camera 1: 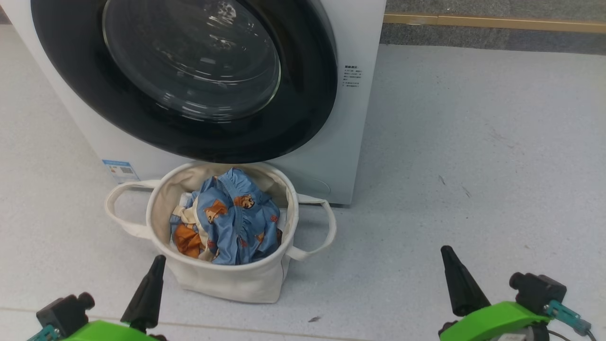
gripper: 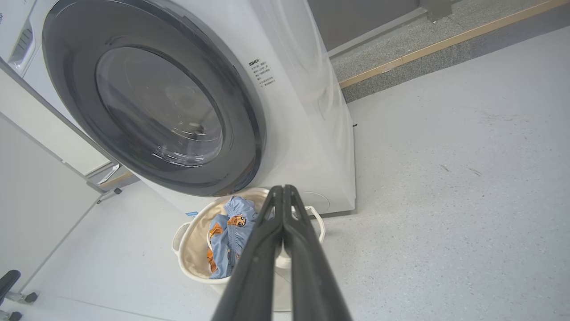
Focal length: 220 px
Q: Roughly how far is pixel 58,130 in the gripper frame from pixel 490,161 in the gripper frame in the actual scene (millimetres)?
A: Around 2921 mm.
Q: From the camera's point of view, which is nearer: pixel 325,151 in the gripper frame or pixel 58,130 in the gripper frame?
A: Pixel 325,151 in the gripper frame.
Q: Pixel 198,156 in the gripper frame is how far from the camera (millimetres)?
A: Around 578 mm.
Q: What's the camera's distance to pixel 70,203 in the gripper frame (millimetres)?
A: Around 1804 mm.
